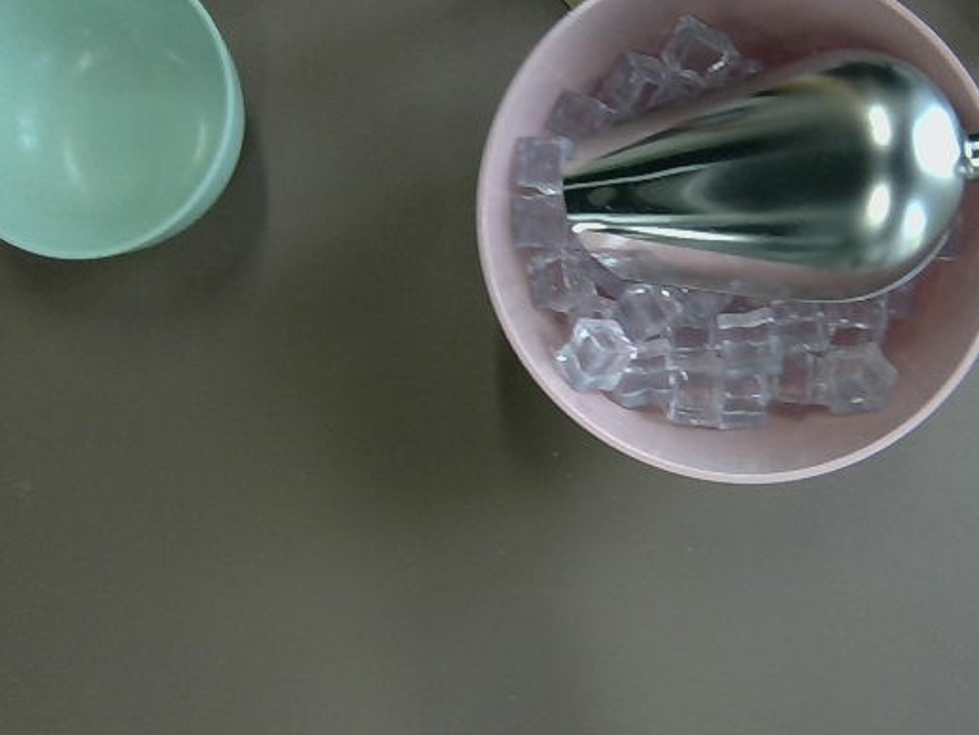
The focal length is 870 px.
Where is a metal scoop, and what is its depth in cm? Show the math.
Position in the image: (815, 186)
Opposite edges: (849, 60), (907, 275)
Size in the image = √((907 − 849)² + (275 − 60)²) = 223 px
True size ≈ 8.3 cm
Distance = focal length × true size / size in the image = 870 × 8.3 / 223 = 32.4 cm
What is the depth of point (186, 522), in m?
0.426
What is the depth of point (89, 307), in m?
0.431
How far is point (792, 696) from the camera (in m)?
0.419
